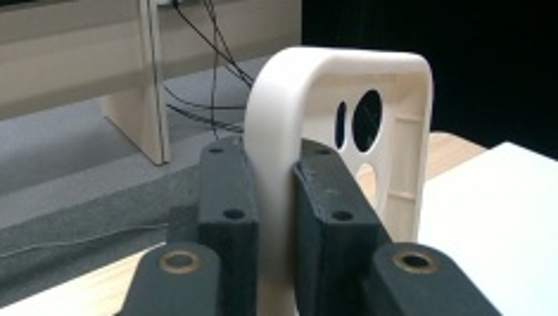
Tell me the distance from the camera to the point at <136, 138>. Use a full sentence.
Seen from the camera, the point at <136, 138> lies at a depth of 2.06 m.

I'd like the distance from the camera to the point at <148, 165>. Use a full sentence.
The picture puts the point at <148, 165> at a depth of 1.98 m.

Compute the depth of the point at <343, 36> in camera coordinates. Use a full sentence.
Judging by eye, the point at <343, 36> is 1.54 m from the camera.

Give the depth of the point at <397, 39> relative to the camera. Use a full sentence.
The depth of the point at <397, 39> is 1.49 m.

For the point at <188, 13> and the point at <10, 58>, whose distance to the camera is larger? Use a full sentence.
Comparing the point at <188, 13> with the point at <10, 58>, the object at greater depth is the point at <188, 13>.

